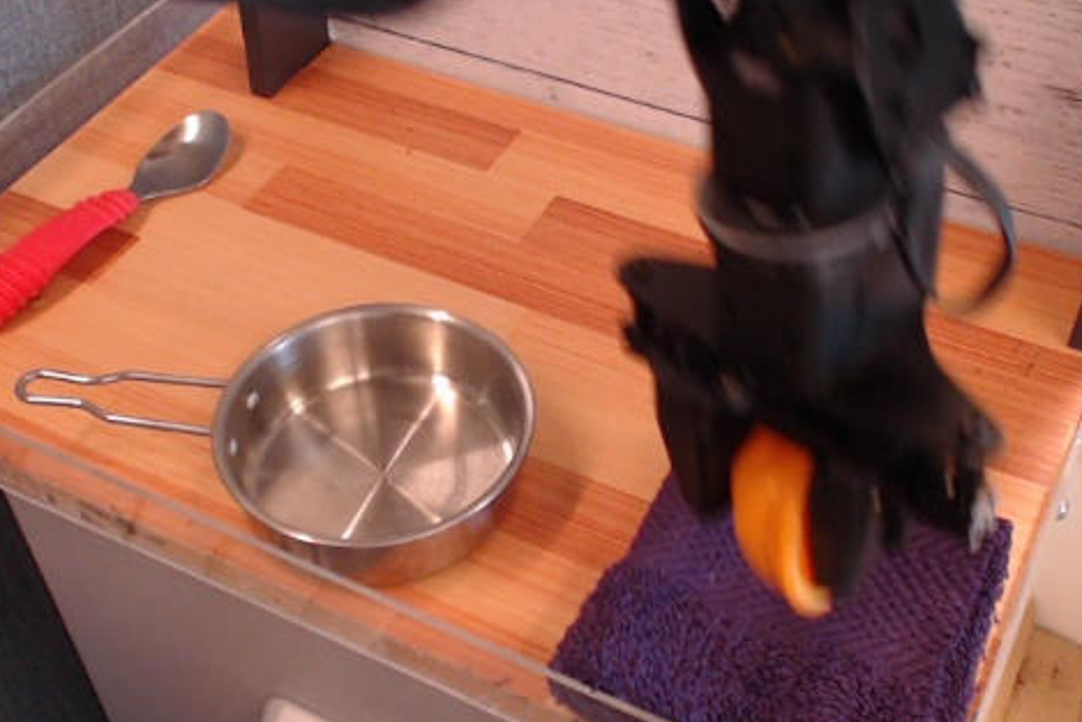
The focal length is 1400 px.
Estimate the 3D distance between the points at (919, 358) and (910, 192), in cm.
3.8
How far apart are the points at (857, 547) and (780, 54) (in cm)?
11.9
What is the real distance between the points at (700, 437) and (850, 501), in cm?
4.6
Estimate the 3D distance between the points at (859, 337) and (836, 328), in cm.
1.3
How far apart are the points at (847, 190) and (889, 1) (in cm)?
4.5
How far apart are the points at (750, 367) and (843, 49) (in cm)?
8.1
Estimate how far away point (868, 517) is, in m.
0.31
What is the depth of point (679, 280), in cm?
33.7
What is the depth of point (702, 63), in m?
0.28
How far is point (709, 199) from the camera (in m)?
0.28
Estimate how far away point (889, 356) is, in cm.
31.0
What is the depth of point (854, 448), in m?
0.31
